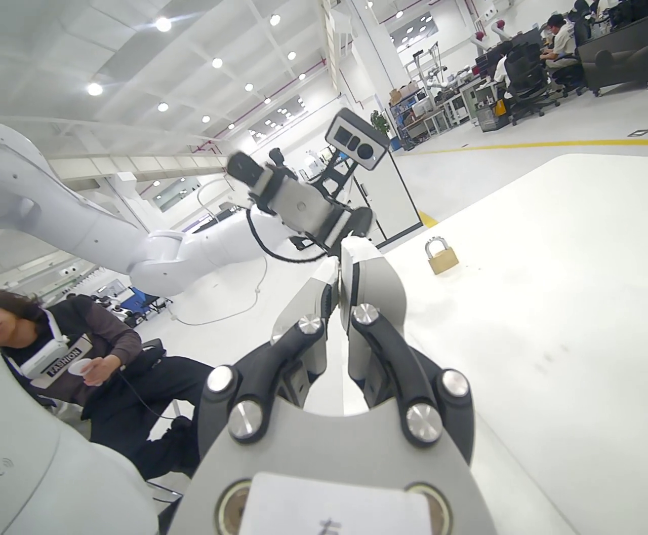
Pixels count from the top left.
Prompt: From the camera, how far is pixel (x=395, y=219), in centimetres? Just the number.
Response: 237.9

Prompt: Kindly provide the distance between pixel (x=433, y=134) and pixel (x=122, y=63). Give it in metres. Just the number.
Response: 6.168

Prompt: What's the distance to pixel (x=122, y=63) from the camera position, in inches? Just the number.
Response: 125.1

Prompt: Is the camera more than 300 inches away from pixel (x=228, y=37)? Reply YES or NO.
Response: NO

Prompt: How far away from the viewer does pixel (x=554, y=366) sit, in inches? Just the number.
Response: 8.1

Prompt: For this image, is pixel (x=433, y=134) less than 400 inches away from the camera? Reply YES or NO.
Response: YES

